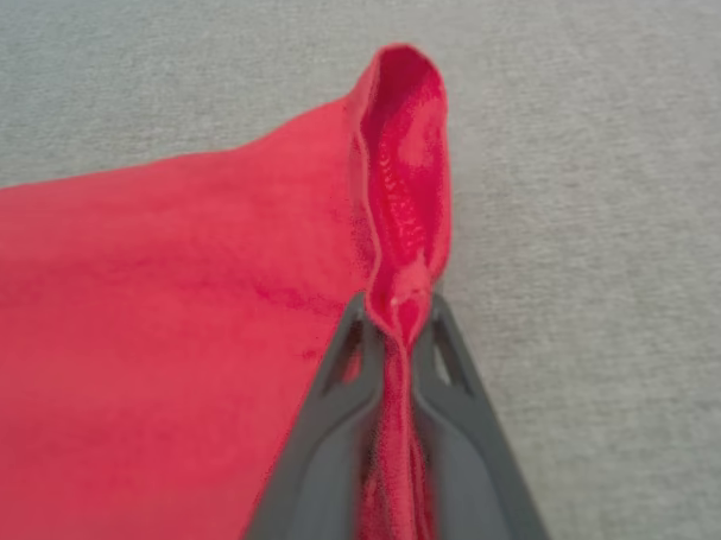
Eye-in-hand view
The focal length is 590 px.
Pixel <467, 61> is at a depth of 20 centimetres.
Between pixel <527, 99> and pixel <133, 80>, the nearer to the camera turns out to be pixel <527, 99>.
Along the camera's viewing axis, pixel <118, 509> is 12 centimetres out.
